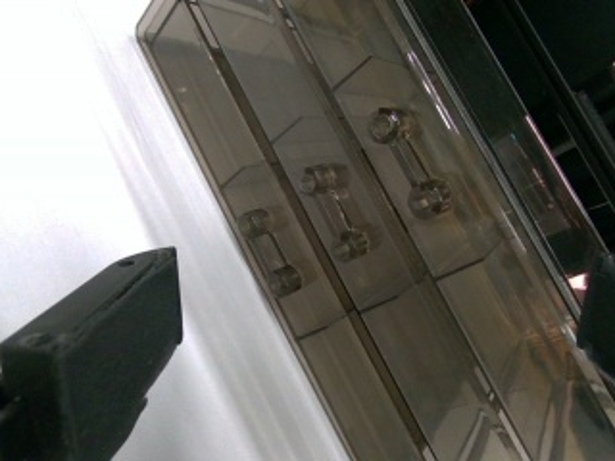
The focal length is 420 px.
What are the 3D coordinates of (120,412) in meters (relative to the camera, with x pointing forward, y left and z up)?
(0.068, 0.030, -0.029)

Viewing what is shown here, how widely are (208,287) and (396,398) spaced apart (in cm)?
8.2

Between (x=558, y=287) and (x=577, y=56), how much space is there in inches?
57.45

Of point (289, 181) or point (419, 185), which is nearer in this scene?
point (419, 185)

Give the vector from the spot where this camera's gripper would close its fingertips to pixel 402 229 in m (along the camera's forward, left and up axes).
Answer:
(0.026, -0.015, 0.007)

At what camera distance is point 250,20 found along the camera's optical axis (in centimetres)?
15.5

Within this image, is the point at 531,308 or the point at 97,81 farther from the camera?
the point at 97,81

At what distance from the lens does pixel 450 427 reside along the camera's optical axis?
5.58 inches

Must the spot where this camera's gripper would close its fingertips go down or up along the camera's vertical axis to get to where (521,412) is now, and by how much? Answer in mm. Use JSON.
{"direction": "down", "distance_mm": 51}

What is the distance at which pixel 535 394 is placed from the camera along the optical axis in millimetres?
123

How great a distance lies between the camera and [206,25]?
16.6 centimetres

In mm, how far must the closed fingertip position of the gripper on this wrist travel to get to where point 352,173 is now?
41

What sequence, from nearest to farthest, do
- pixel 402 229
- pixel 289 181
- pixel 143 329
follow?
1. pixel 143 329
2. pixel 402 229
3. pixel 289 181

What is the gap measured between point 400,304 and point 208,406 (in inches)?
2.89

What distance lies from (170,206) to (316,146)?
0.203 feet

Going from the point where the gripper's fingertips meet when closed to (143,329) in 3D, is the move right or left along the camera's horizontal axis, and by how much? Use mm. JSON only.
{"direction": "left", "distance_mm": 45}

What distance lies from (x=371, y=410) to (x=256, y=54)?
0.464 ft

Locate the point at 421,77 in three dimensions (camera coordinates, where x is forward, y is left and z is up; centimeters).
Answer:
(12.5, -3.5, 4.7)

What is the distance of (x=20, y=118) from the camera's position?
0.141 m

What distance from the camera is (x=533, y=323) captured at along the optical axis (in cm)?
11.9

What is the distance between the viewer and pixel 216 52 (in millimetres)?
167

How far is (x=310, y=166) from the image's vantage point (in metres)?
0.146

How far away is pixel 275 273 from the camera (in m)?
0.161

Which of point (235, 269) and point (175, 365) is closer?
point (175, 365)

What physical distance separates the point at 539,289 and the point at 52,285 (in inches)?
5.51

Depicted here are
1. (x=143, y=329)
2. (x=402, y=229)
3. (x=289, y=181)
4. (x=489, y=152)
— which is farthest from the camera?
(x=289, y=181)

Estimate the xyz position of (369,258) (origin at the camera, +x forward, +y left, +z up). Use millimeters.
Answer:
(146, -22, -10)
